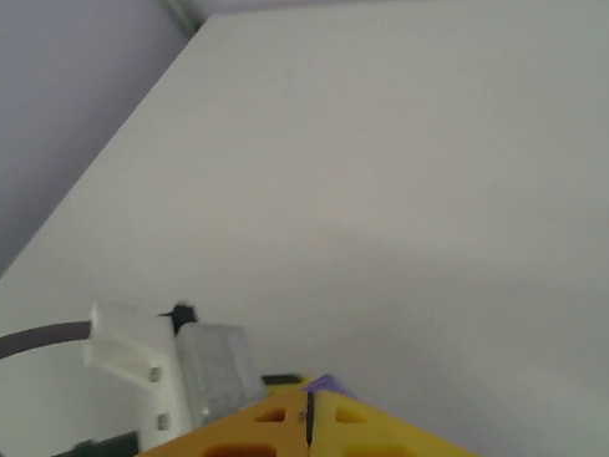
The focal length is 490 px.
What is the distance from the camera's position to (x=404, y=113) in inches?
17.65

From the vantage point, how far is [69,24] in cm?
65.2

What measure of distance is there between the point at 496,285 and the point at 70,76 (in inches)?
24.37

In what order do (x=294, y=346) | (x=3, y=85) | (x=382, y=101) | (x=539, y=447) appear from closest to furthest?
(x=539, y=447), (x=294, y=346), (x=382, y=101), (x=3, y=85)

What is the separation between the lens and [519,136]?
37.6cm

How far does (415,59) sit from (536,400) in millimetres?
342

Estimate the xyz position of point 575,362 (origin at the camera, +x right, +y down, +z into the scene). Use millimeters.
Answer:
(155, 77, 272)

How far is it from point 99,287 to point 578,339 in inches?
17.36

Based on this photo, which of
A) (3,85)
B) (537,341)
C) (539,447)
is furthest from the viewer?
(3,85)

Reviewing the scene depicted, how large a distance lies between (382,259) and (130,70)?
547 millimetres

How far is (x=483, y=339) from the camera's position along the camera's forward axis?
302mm

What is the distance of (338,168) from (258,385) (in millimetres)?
298

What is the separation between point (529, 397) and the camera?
27.2 centimetres

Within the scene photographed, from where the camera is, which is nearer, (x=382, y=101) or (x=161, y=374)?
(x=161, y=374)

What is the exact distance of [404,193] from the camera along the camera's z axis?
39.6 cm

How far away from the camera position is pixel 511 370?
0.28 metres

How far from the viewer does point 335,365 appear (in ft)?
1.11

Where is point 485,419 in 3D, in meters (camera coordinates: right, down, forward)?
(0.105, 0.110, 0.277)

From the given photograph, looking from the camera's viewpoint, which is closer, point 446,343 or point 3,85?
point 446,343

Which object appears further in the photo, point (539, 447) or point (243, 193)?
point (243, 193)

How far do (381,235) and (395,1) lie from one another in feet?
1.06

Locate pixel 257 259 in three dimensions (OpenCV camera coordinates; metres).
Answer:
(-0.041, 0.028, 0.429)

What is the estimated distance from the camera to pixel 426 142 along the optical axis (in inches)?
16.37
